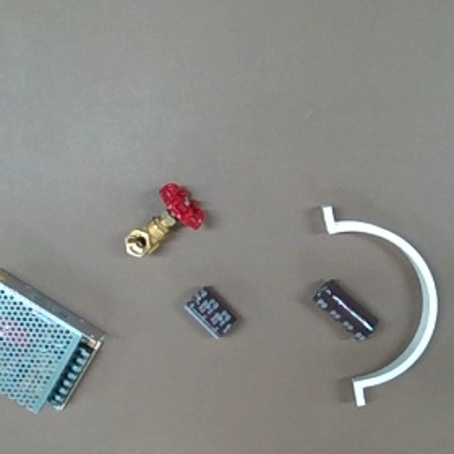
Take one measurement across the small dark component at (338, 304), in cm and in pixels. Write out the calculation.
True size ≈ 6.5 cm
Edges: (320, 287), (370, 333)
Size in pixels = √((370 − 320)² + (333 − 287)²) = 68 px
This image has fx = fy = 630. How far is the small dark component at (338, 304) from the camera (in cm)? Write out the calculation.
Distance = focal length × true size / size in pixels = 630 × 6.5 / 68 = 60.2 cm
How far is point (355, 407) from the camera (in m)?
0.641
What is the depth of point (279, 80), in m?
0.597
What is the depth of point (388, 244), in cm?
61.4
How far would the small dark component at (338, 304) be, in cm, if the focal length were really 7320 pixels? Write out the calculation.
Distance = focal length × true size / size in pixels = 7320 × 6.5 / 68 = 699.7 cm
